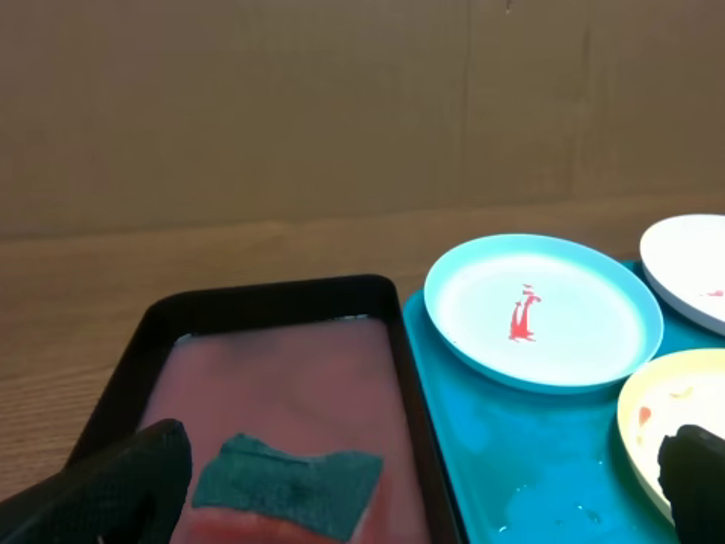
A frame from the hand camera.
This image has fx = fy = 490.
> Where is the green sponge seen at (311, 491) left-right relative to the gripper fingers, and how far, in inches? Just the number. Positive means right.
-2.3
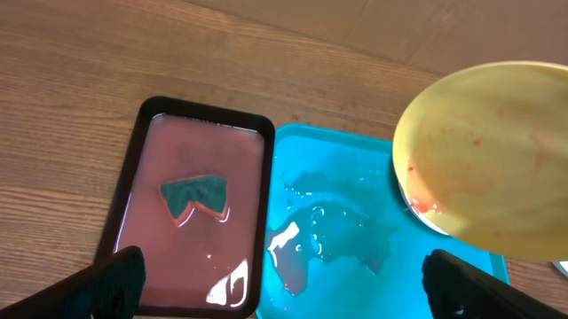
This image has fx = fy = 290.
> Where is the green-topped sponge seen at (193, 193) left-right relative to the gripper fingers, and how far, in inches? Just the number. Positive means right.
-4.9
